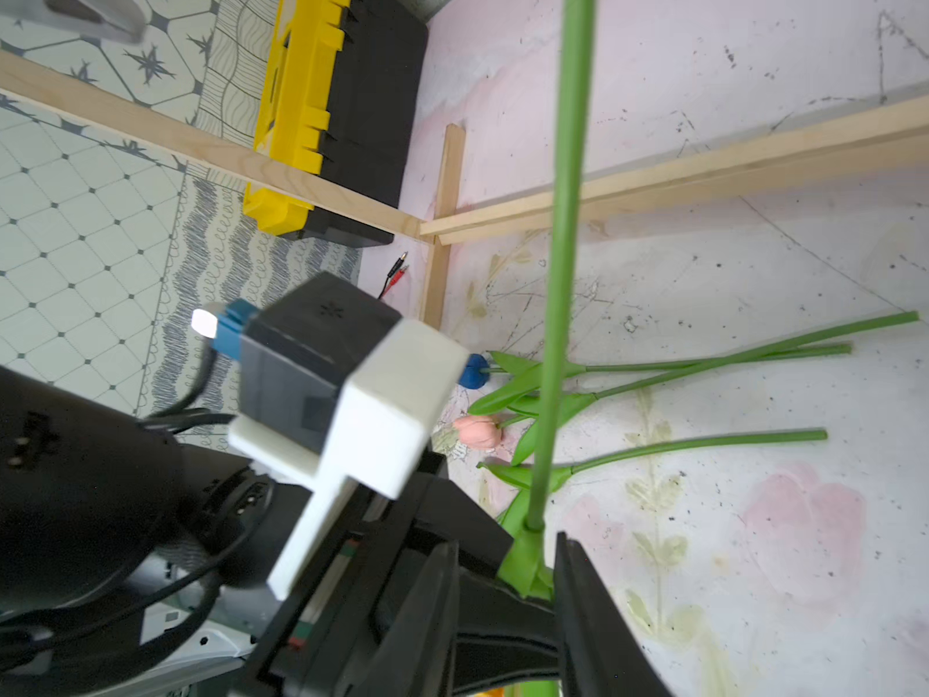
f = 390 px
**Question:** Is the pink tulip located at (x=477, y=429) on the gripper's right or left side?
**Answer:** left

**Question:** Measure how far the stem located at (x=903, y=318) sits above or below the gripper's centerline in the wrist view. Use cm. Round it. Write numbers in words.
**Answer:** up: one centimetre

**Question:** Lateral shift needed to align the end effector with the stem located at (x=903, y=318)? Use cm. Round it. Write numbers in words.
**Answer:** right: twenty centimetres

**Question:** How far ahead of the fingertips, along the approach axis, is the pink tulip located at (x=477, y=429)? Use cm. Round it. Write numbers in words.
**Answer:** twenty-three centimetres

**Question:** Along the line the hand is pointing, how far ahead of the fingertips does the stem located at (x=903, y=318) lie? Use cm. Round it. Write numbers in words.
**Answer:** twelve centimetres

